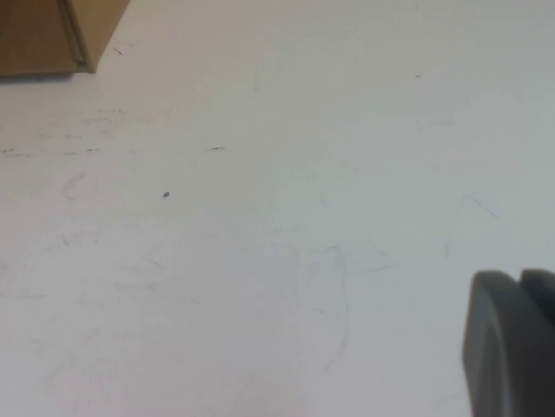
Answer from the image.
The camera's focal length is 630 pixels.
Prompt: depth check: pixel [222, 138] beyond pixel [62, 253]? True or false?
Response: True

Prompt: pixel [432, 47] or pixel [276, 218] nearer to camera
Response: pixel [276, 218]

Prompt: How far is pixel [441, 175] from me, looking through this camera? In inches, please.
Response: 13.8

Prompt: Can you estimate how far pixel [432, 47] is from pixel [441, 175]? In inches, please.
Response: 5.8

Prompt: From this vantage point, how far off is pixel [94, 270]? In inches, please.
Response: 12.5

Prompt: Say the depth of pixel [168, 302]. In inches, please.
Response: 11.7

Prompt: how far is pixel [276, 218] from pixel [222, 138] in real life
In inches, please.
Response: 3.4

Prompt: How far is pixel [62, 253] away from pixel [168, 302]? In inches, please.
Response: 2.8

